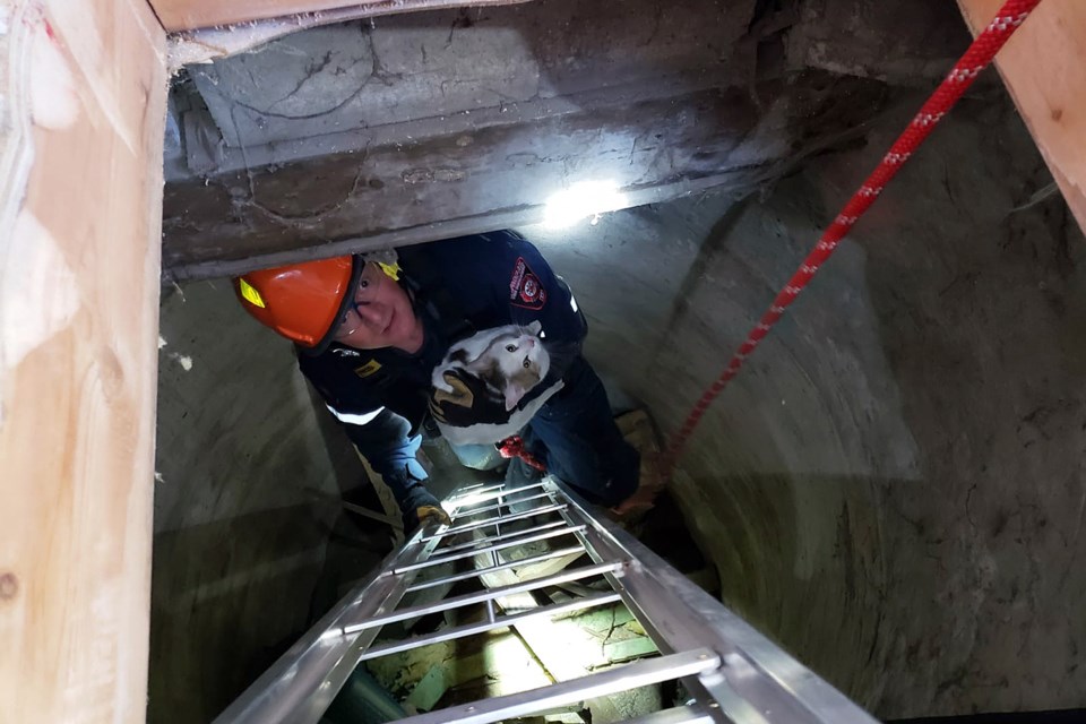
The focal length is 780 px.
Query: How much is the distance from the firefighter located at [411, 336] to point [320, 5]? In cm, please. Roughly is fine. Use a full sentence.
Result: The 3D distance between the firefighter located at [411, 336] and point [320, 5] comes to 100 centimeters.
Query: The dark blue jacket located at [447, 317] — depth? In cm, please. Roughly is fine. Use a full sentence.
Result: The dark blue jacket located at [447, 317] appears at a camera distance of 169 centimeters.
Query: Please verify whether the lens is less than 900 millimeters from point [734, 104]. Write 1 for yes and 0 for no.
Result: 0
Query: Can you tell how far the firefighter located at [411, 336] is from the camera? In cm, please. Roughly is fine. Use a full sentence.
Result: Relative to the camera, the firefighter located at [411, 336] sits at a depth of 170 centimeters.
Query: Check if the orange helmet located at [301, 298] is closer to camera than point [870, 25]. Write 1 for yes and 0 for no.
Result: 0
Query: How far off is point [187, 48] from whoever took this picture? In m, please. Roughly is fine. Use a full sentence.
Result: The camera is separated from point [187, 48] by 0.75 meters.
